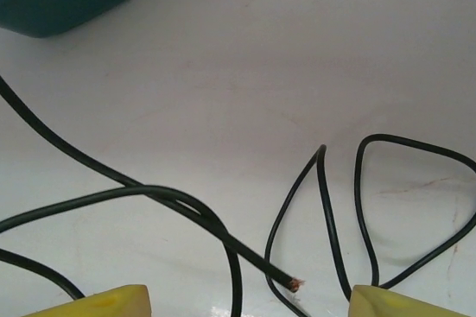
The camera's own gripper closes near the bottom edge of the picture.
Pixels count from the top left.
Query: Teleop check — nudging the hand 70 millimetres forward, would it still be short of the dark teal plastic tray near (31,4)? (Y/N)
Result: Y.
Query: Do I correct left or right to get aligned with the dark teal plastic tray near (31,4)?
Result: Left.
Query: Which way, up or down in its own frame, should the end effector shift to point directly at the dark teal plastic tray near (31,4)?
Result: Up.
